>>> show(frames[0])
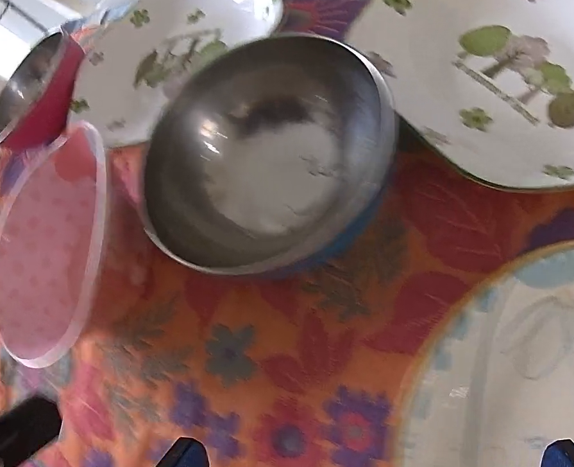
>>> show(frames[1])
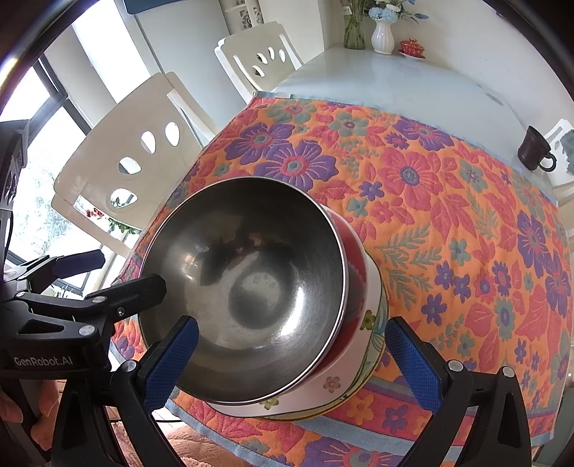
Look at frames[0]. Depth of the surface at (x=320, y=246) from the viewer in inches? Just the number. 5.6
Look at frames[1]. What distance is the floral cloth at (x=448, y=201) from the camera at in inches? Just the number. 9.0
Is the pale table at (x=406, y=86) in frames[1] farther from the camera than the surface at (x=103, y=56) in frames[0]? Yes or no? Yes.
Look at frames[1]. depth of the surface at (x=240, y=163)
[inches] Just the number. 12.1
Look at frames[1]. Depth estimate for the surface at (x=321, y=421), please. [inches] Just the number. 6.2
